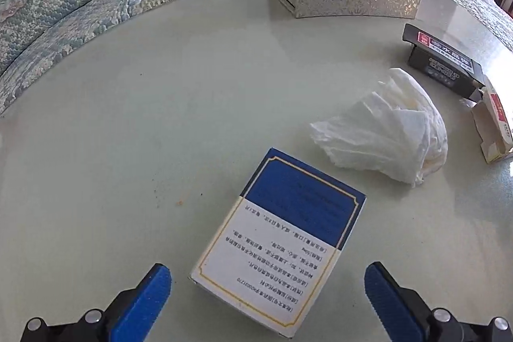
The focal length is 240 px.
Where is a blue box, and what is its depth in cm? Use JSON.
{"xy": [281, 239], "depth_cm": 11.8}
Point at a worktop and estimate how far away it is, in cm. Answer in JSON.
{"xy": [111, 136], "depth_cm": 17.7}
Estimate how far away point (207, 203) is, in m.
0.150
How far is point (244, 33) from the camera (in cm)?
21.5
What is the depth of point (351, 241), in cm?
13.7
